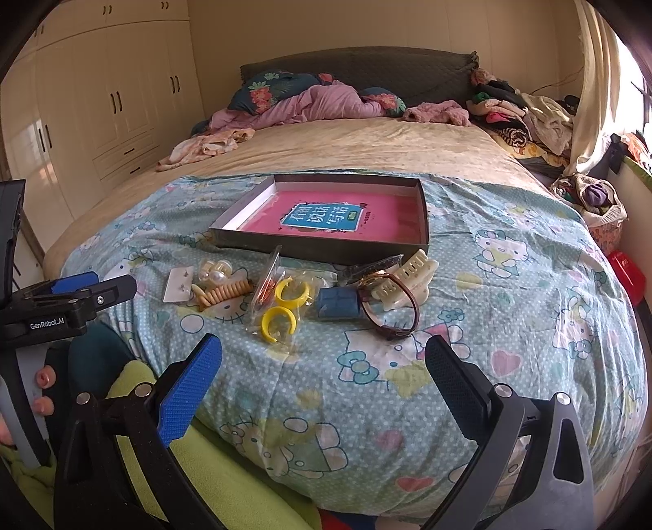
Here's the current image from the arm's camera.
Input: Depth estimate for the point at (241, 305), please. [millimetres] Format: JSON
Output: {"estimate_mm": 283}
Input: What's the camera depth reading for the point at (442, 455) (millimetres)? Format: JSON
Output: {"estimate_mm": 145}
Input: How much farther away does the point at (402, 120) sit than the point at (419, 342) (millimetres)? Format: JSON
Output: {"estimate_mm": 1038}
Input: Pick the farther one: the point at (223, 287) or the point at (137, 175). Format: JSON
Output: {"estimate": "point at (137, 175)"}
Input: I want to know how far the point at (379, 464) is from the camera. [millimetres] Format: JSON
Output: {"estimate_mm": 156}
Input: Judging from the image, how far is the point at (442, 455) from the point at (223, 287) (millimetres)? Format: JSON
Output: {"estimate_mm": 294}
